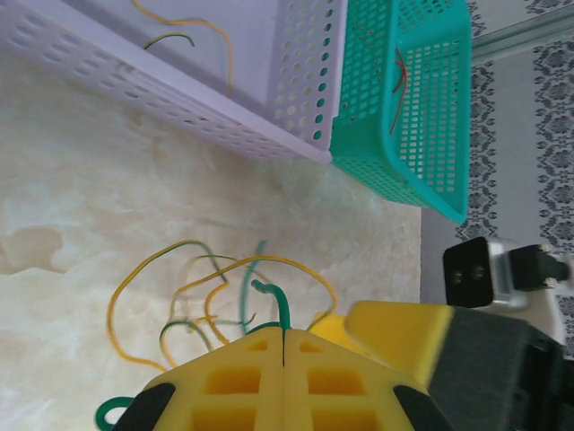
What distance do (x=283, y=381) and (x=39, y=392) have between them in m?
0.203

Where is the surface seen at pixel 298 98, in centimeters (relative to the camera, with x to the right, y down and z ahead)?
(1.5, -10.7, 31.5)

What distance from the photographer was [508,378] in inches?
4.94

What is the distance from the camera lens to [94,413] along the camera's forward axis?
0.219m

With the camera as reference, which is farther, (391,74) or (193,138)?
(391,74)

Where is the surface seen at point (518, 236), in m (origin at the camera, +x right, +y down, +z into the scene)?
(0.411, 0.031, 0.603)

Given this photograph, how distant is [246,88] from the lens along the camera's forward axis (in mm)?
324

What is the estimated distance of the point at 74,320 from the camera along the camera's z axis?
0.213 metres

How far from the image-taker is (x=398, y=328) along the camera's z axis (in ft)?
0.445

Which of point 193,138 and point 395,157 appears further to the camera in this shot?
point 395,157

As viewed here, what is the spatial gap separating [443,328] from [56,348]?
0.210 m

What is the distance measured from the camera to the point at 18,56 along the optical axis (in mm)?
196

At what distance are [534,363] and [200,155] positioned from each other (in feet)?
0.813

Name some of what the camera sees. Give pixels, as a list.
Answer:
- green cable [282,303]

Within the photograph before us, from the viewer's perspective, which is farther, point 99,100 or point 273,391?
point 99,100

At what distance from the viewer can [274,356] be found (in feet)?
0.247

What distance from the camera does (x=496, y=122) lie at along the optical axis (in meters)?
0.654

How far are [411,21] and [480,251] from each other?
0.490 meters
